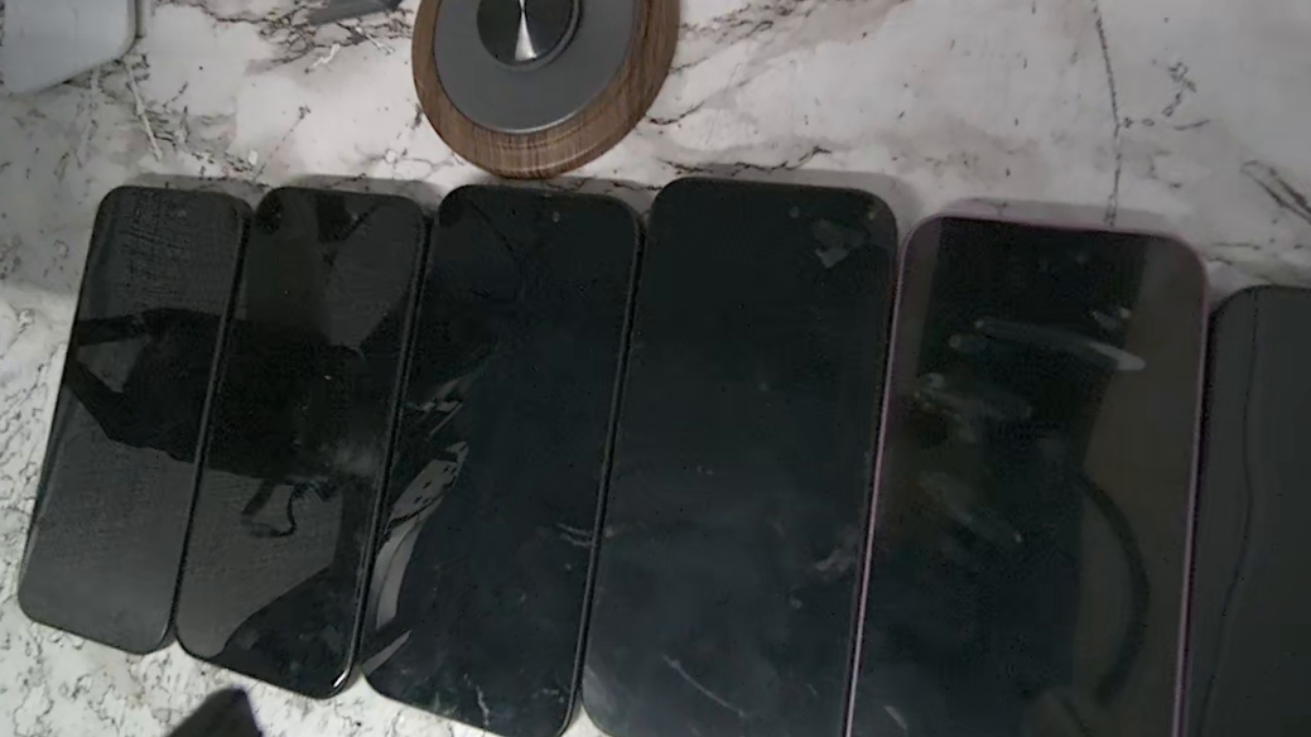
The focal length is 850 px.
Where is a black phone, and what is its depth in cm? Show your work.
Pixel: (762, 308)
Edge pixels: (612, 464), (868, 497)
Size in the image = sqrt((868 - 612)**2 + (497 - 464)**2) = 258 px
Actual size ~ 7.0 cm
Distance = focal length * actual size / size in the image = 850 * 7.0 / 258 = 23.1 cm
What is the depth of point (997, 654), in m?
0.202
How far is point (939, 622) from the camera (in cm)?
20.7
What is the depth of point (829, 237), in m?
0.232
